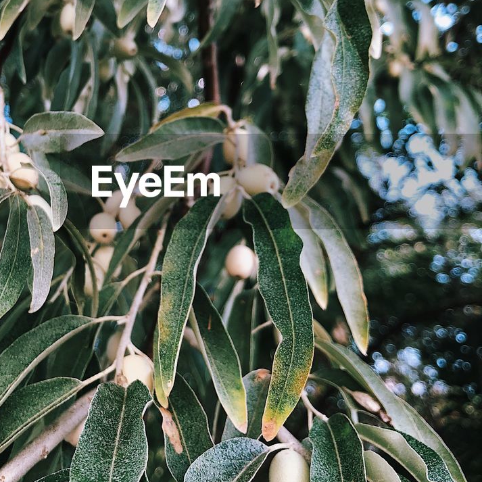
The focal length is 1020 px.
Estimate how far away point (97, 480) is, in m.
0.208
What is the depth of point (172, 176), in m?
0.332
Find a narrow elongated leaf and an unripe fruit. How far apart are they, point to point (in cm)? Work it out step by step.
Narrow elongated leaf: pixel (281, 305), depth ≈ 25.3 cm
Unripe fruit: pixel (289, 478), depth ≈ 24.5 cm
Difference across the image ≈ 4.1 cm
Depth difference = 25.3 − 24.5 = 0.8 cm
Distance = √(difference across the image² + depth difference²) = √(4.1² + 0.8²) = 4.2 cm
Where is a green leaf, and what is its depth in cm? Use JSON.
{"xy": [333, 80], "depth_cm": 24.9}
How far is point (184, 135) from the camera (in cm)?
30.9
